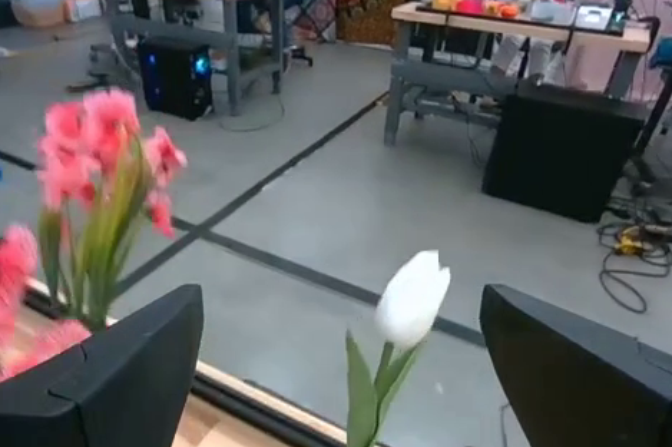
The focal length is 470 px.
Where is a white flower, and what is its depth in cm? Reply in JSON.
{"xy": [419, 284], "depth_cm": 21.3}
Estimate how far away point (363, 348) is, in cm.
168.1
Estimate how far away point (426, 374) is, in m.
1.608
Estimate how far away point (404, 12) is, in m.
2.526
